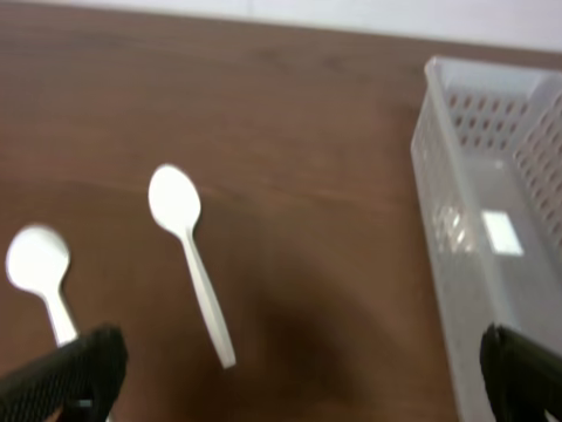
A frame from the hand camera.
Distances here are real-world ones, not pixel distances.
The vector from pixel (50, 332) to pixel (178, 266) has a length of 8.7 centimetres.
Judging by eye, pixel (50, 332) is 24.4 centimetres from the camera.
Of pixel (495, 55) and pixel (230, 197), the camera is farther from pixel (495, 55).
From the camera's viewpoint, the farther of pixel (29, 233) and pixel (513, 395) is pixel (29, 233).
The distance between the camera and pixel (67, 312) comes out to 25.2 centimetres.
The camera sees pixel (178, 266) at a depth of 27.9 centimetres.
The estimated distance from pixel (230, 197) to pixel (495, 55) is 44.6 centimetres.
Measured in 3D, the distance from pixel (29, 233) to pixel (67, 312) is 7.8 centimetres.
